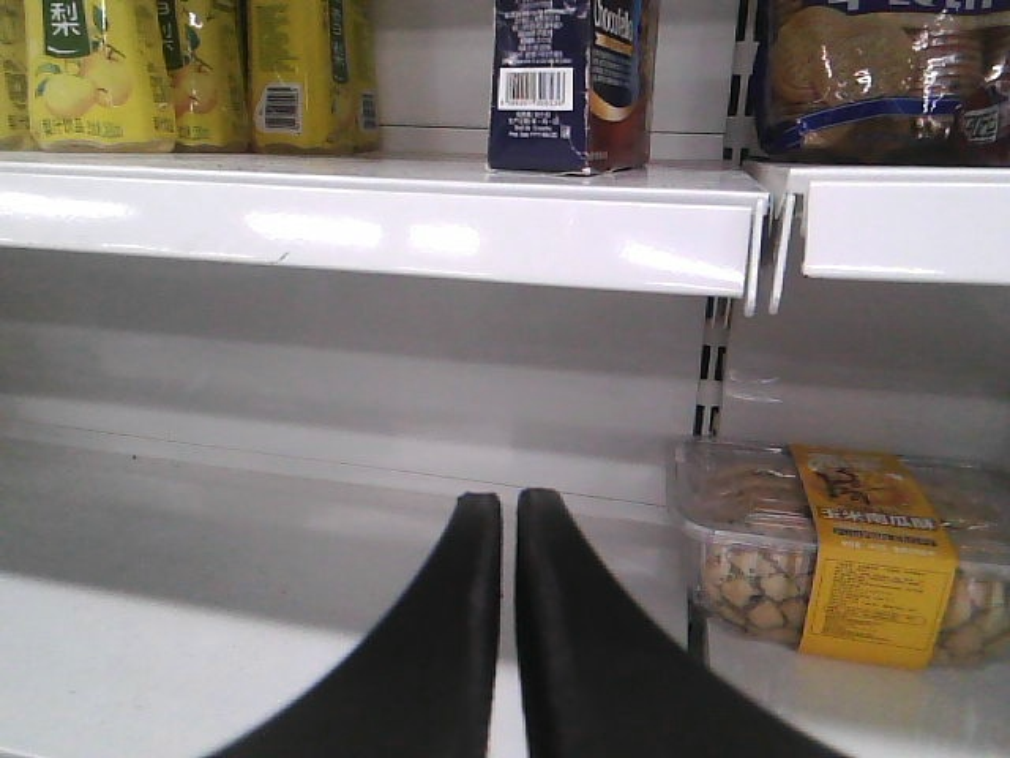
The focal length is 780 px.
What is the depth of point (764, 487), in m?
0.514
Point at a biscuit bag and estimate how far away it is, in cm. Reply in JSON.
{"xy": [868, 73], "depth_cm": 43.0}
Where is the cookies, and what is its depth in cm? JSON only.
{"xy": [573, 79], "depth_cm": 29.7}
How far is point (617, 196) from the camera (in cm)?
25.0
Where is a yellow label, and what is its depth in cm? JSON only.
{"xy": [835, 555], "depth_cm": 43.9}
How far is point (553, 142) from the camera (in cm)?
30.6
